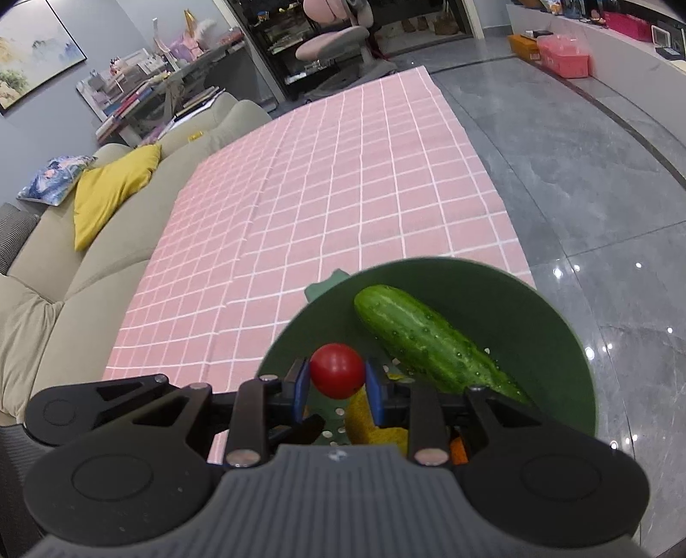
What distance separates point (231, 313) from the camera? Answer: about 371 millimetres
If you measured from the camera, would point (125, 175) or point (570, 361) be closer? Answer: point (570, 361)
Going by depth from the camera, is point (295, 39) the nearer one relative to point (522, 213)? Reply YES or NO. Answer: NO
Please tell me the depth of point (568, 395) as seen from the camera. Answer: about 128 millimetres
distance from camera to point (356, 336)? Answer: about 229 millimetres
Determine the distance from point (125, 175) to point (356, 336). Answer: about 1229 millimetres
